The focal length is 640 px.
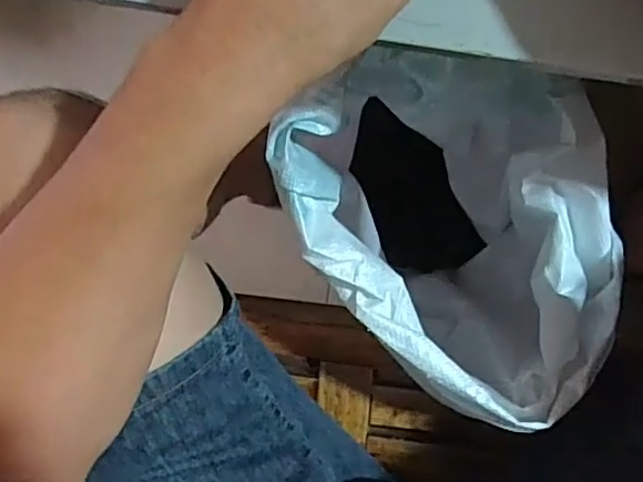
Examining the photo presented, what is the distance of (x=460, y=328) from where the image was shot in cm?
54.4

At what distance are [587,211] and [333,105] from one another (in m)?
0.227

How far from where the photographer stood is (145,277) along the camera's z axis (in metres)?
0.278

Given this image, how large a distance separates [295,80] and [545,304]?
311 millimetres

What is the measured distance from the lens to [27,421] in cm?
27.8

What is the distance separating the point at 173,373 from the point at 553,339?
273 millimetres

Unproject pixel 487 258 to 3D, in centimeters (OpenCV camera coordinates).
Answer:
(18.1, 1.9, 68.5)

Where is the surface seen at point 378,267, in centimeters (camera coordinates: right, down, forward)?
(3.9, 1.8, 43.0)

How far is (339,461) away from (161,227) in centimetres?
28.7

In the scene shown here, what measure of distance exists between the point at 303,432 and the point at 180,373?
4.95 inches

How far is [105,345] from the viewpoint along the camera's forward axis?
0.282 m

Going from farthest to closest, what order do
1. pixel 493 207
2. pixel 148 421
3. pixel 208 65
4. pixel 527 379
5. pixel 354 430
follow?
1. pixel 493 207
2. pixel 354 430
3. pixel 527 379
4. pixel 148 421
5. pixel 208 65

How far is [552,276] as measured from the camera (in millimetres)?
480

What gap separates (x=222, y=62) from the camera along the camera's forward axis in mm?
238

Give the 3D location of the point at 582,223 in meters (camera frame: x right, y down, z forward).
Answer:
(0.207, -0.014, 0.492)

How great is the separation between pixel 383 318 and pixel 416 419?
6.66 inches

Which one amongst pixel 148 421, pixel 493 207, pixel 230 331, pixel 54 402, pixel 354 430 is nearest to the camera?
pixel 54 402

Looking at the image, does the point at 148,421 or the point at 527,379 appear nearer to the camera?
the point at 148,421

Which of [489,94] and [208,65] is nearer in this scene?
[208,65]

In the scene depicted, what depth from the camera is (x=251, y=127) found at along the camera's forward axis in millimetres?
253

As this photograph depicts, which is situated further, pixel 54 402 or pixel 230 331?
pixel 230 331

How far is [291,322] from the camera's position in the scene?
575mm

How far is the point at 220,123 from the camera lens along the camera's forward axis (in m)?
0.242
